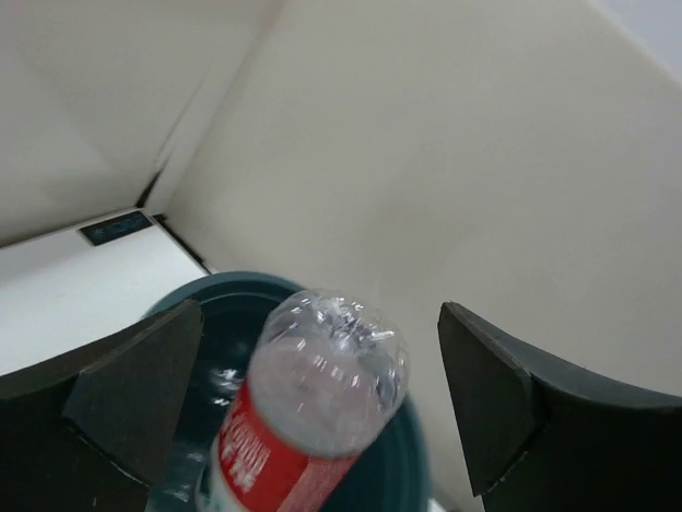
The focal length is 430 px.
(1) Less than 100 centimetres from the camera: is that where pixel (324, 186) is? (yes/no)
Solution: Yes
(2) Compute the depth of pixel (498, 152) in camera coordinates. Measure in centimeters.
Solution: In this image, the depth of pixel (498, 152) is roughly 50.0 centimetres.
(3) Is pixel (10, 448) at a shallower depth than pixel (421, 407)? (yes/no)
Solution: Yes
(4) Tell me which of pixel (59, 228) and pixel (646, 206) sits nearer to the lens.
Solution: Between pixel (59, 228) and pixel (646, 206), the lens is nearest to pixel (646, 206).
(5) Is pixel (350, 83) in excess of 26 centimetres from the lens? (yes/no)
Solution: Yes
(6) Compute the norm of the vector from pixel (646, 206) to pixel (324, 186). Measure in centimeters.
Solution: Between pixel (646, 206) and pixel (324, 186), the distance is 37.7 centimetres.
(7) I want to know how far pixel (421, 407) is from pixel (350, 83). Measure in centimeters.
Solution: Straight-line distance, pixel (421, 407) to pixel (350, 83): 49.3 centimetres.
